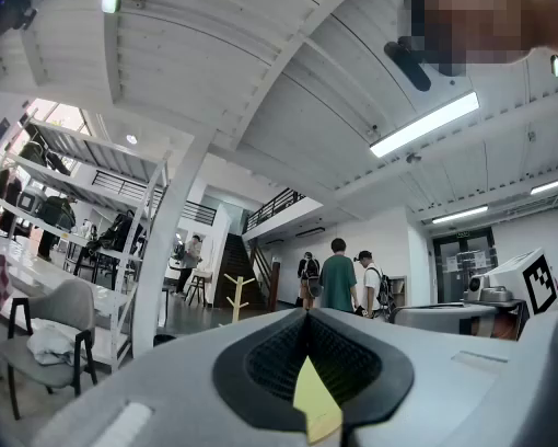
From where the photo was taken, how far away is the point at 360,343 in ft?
0.18

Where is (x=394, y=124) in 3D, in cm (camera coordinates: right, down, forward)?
(122.4, -111.9, 139.0)

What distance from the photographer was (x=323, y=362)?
7.9 cm

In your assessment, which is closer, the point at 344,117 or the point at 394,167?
the point at 344,117

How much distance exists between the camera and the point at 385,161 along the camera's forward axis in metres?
1.93

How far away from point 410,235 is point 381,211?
2.545 feet

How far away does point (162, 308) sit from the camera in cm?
201.2

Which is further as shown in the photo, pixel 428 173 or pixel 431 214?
pixel 431 214

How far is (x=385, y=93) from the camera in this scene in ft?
3.72

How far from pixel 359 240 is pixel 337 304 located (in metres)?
1.82

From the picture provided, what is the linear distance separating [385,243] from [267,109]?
9.728ft

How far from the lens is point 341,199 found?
9.155 ft

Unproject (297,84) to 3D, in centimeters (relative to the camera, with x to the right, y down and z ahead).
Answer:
(13.0, -135.6, 134.5)

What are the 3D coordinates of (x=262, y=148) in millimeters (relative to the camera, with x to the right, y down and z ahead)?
(-263, -1078, 2293)

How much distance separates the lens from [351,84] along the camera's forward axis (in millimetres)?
1185

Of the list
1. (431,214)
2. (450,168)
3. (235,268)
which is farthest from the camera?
(235,268)

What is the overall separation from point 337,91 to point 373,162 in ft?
3.76

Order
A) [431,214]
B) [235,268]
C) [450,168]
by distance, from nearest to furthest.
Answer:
1. [450,168]
2. [431,214]
3. [235,268]

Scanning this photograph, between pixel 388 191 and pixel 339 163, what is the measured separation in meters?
1.06

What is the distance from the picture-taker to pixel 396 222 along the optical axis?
8.776 ft

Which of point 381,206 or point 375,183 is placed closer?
point 375,183

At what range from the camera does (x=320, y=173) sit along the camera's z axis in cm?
254.6

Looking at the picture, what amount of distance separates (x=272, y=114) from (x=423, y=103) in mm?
1625
